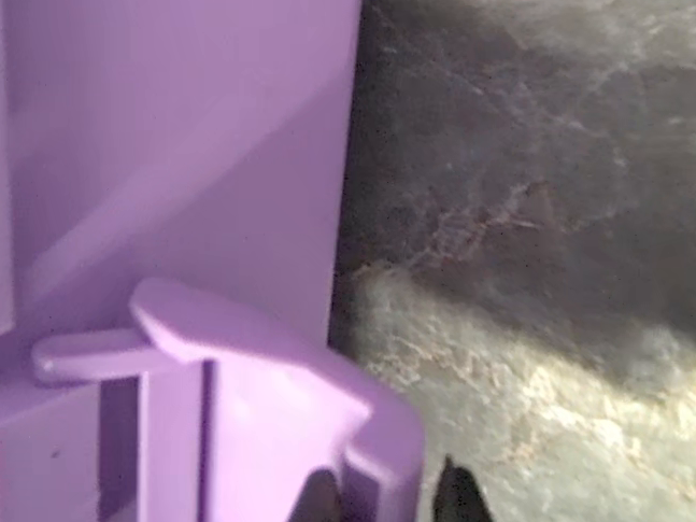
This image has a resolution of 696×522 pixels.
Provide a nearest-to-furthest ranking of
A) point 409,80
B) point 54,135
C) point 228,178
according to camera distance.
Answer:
point 54,135, point 228,178, point 409,80

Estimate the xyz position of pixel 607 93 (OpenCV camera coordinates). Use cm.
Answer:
(4.2, -2.5, 11.2)

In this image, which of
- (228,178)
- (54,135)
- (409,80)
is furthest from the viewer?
(409,80)

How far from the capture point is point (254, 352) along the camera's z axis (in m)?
0.10

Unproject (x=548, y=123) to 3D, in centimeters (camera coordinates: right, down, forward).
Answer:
(3.4, -2.2, 12.1)

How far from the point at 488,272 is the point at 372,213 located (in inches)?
1.13

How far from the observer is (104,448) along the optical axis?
11.0cm

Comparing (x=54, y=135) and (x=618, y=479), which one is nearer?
(x=54, y=135)

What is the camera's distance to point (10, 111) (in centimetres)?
8.7

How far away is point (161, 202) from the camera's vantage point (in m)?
0.11

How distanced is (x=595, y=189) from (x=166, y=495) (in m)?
0.08

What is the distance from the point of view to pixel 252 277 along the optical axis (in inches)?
5.10

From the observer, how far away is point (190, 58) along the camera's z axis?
4.10 inches

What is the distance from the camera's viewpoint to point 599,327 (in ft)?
0.41

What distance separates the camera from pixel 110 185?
102 millimetres

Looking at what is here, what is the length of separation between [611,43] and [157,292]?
7.7 cm

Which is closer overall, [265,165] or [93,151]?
[93,151]

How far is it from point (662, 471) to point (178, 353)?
0.265ft

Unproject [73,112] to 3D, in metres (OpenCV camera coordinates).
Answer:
(-0.035, -0.019, 0.094)

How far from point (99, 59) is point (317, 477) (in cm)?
5.7

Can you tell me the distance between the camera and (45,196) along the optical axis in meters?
0.10

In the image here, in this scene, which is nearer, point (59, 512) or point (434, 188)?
point (59, 512)

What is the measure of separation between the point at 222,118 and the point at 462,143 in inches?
1.82
